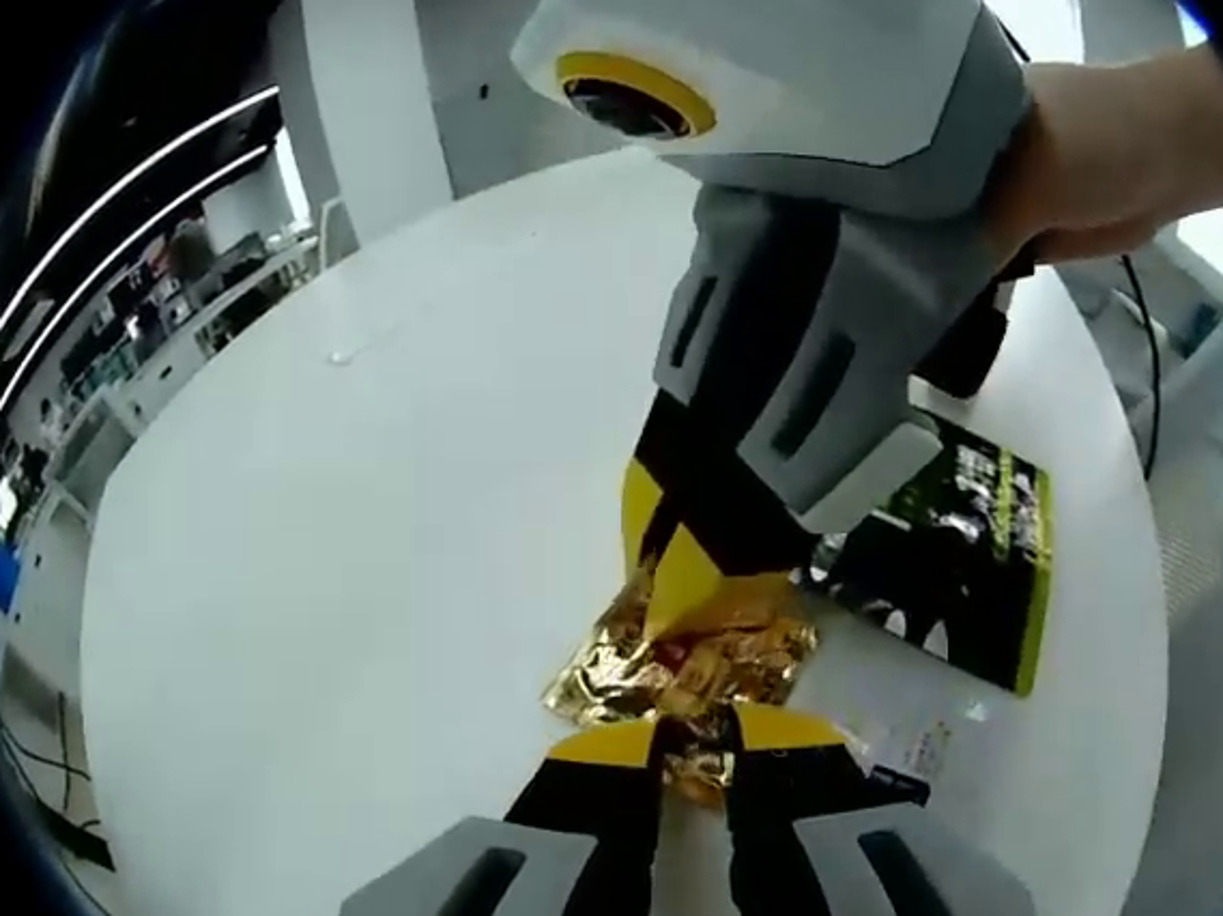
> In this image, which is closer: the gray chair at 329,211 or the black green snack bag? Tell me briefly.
The black green snack bag is in front.
